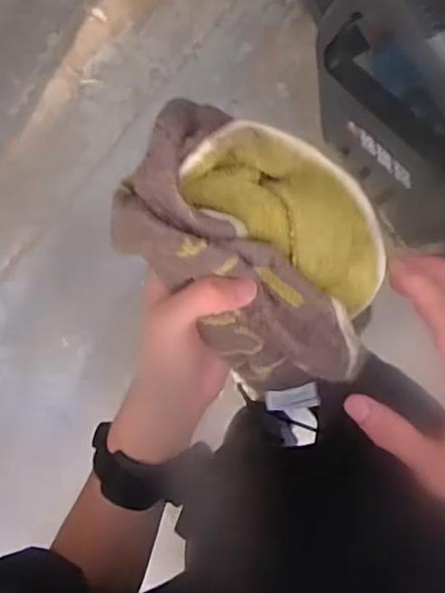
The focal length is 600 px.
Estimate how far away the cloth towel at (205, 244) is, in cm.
31.3
